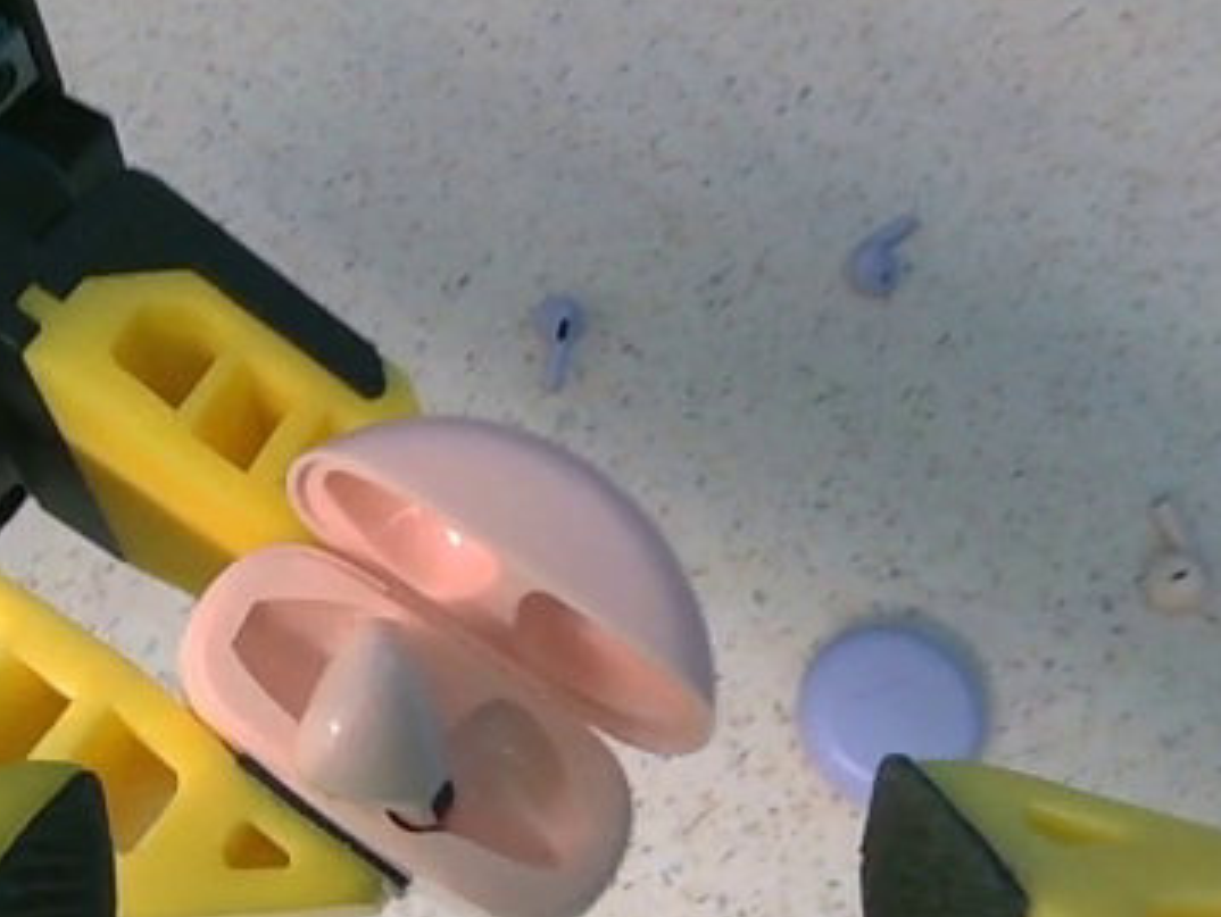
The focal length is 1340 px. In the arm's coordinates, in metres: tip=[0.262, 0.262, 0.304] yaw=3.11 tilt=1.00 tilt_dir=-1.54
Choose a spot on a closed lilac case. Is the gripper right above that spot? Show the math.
Closed lilac case: at (891, 700)
Where the gripper would land: (537, 908)
Gap right in the picture ≈ 0.080 m
Gap up in the picture ≈ 0.079 m
Picture right, in the arm's axes = (cos(yaw), sin(yaw)) = (cos(3.11), sin(3.11)) = (-1.000, 0.032)
Picture up, in the arm's axes = (-sin(yaw), cos(yaw)) = (-0.032, -1.000)
Move = gap right * picture right + gap up * picture up = 0.080 * (-1.000, 0.032) + 0.079 * (-0.032, -1.000) = (-0.083, -0.076) m
Target = tip + move = (0.262, 0.262) + (-0.083, -0.076) = (0.179, 0.186) m
Length of the move = sqrt((-0.083)^2 + (-0.076)^2) = 0.113 m
Lined up (within 0.02 m)? 0.113 >= 0.02, so no
